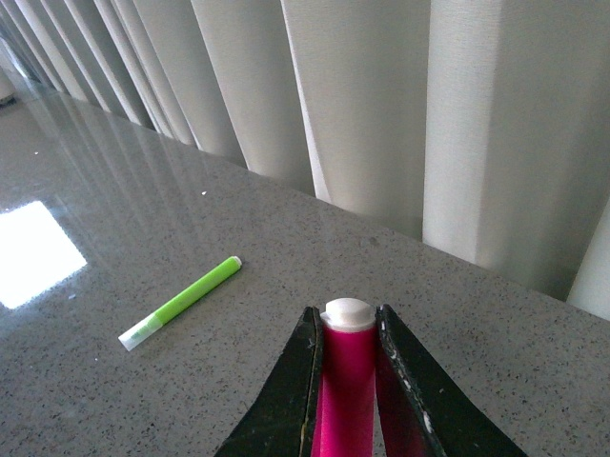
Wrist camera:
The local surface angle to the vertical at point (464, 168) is 8 degrees.
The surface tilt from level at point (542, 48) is 88 degrees.
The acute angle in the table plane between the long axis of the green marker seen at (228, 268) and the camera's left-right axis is 42 degrees.
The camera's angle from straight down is 53 degrees.
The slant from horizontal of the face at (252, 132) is 84 degrees.
